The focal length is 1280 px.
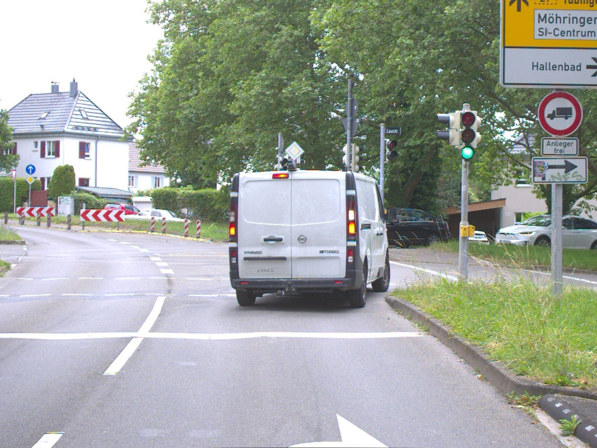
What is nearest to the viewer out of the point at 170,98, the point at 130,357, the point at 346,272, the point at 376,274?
the point at 130,357

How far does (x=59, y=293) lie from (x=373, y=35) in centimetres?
2017

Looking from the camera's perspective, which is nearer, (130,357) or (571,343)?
(571,343)

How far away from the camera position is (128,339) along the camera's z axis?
46.7 feet

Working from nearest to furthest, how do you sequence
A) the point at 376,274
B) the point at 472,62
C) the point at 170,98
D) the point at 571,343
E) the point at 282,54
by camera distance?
1. the point at 571,343
2. the point at 376,274
3. the point at 472,62
4. the point at 282,54
5. the point at 170,98

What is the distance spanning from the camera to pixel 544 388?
9.69 m

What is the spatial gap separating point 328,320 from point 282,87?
34718 millimetres

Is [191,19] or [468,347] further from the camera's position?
[191,19]

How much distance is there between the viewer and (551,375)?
10.1 meters

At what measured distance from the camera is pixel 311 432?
339 inches

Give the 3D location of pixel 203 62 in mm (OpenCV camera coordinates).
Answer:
(-5081, -8558, 68307)

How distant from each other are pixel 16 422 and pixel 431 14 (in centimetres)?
2890

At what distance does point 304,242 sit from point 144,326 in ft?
8.98

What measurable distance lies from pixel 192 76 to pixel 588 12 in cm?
4671

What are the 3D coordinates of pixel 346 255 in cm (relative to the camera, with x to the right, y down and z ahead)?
(64, 42, 1721)

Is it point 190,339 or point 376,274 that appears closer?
point 190,339

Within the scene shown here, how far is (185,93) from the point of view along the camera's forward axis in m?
59.0

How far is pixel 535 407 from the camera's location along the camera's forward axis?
9.53 meters

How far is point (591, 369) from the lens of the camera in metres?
10.2

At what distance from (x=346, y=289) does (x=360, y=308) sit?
834 millimetres

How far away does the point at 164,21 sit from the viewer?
66.4 m

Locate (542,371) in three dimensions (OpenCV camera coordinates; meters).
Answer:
(1.96, 1.18, 10.25)

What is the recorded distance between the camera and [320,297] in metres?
17.8
